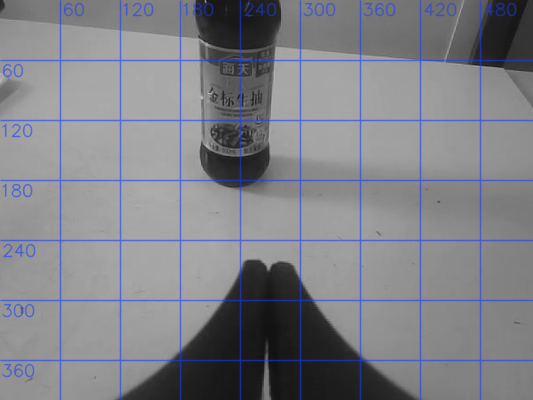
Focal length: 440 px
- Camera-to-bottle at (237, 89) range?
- 33.6 cm.
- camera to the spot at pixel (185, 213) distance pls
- 37.8 cm.
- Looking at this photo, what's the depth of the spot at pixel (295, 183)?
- 41.6 cm.
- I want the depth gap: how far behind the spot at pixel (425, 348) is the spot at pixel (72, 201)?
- 9.2 cm.
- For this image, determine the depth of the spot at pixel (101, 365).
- 27.0 cm.
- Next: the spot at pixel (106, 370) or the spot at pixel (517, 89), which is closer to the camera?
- The spot at pixel (106, 370).
